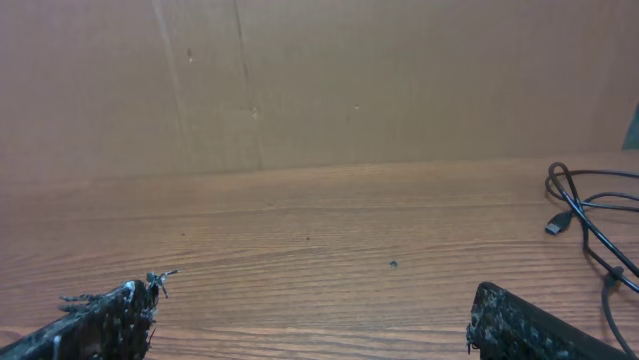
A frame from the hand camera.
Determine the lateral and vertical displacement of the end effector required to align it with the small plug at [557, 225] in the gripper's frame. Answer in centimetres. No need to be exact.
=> right by 30cm / down by 15cm
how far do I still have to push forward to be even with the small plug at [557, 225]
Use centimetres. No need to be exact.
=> ~27cm
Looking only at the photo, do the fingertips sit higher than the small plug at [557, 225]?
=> no
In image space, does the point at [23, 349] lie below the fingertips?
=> yes
